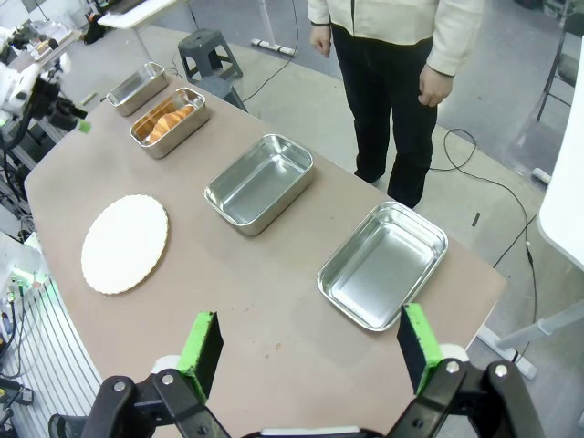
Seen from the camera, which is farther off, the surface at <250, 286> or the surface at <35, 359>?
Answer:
The surface at <35, 359>, by depth.
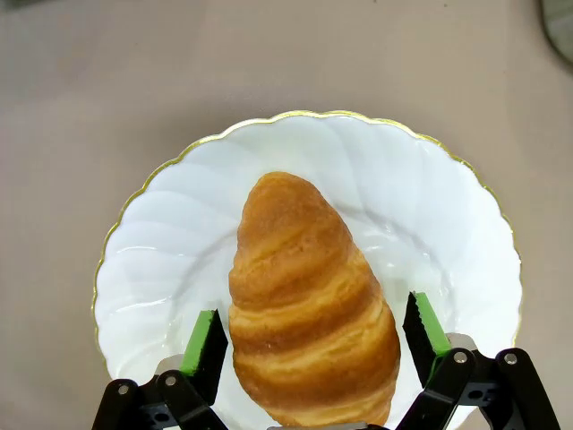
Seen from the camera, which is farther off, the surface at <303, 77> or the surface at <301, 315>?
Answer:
The surface at <303, 77>, by depth.
